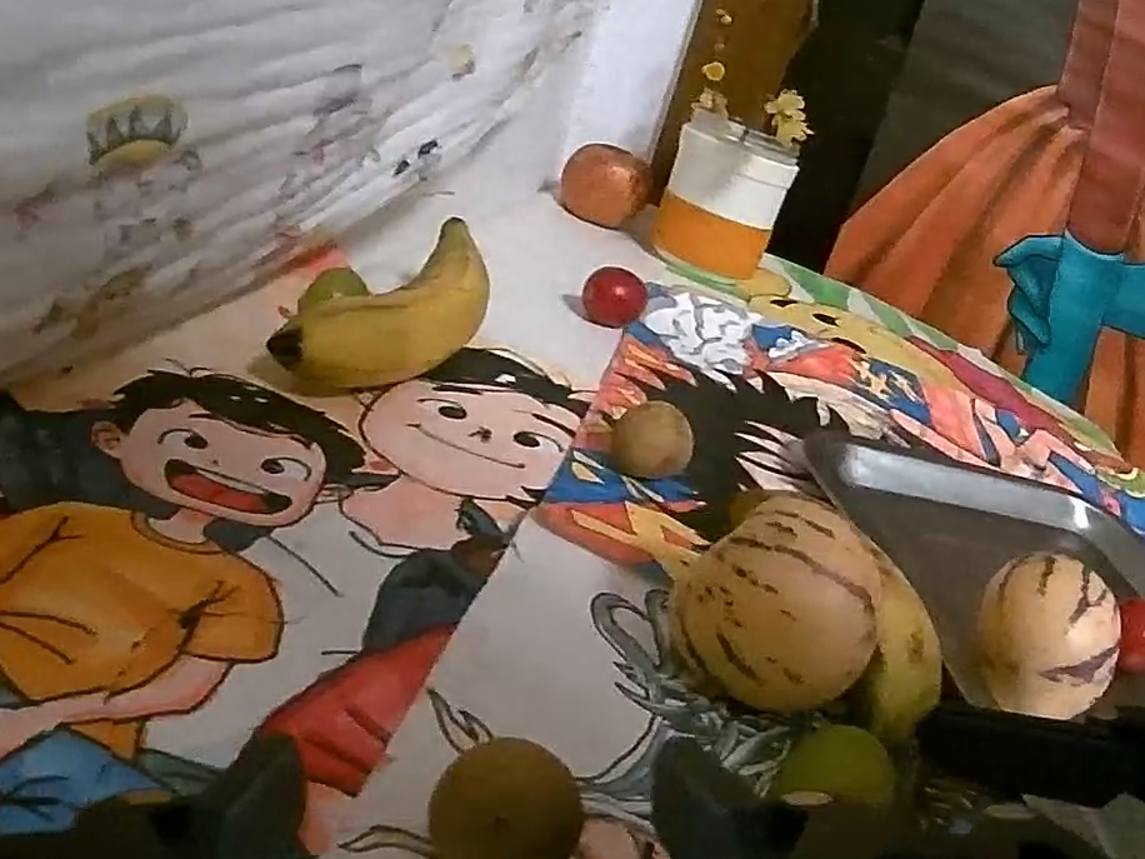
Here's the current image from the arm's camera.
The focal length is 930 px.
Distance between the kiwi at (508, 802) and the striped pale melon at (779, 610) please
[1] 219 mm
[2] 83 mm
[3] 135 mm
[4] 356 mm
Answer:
2
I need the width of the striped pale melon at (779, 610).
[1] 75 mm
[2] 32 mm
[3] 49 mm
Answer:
3
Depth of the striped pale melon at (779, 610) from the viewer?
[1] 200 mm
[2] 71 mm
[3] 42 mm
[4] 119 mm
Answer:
1
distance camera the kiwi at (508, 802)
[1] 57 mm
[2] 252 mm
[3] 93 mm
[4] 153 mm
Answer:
4
